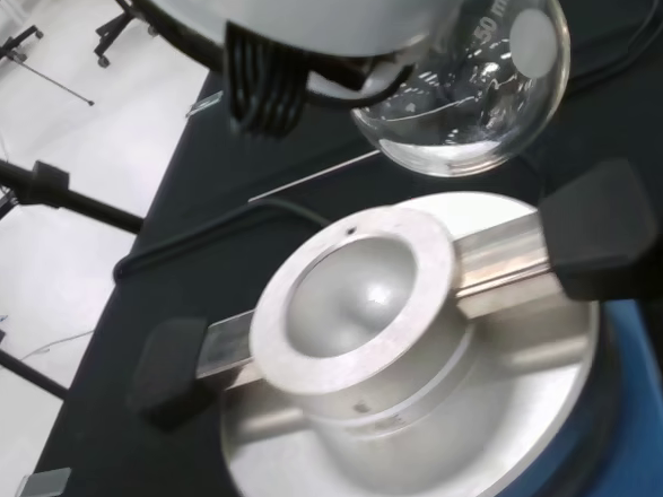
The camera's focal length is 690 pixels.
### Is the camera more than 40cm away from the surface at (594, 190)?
Nope.

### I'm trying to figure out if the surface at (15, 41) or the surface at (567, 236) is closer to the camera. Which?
surface at (567, 236)

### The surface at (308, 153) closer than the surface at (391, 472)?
Nope.

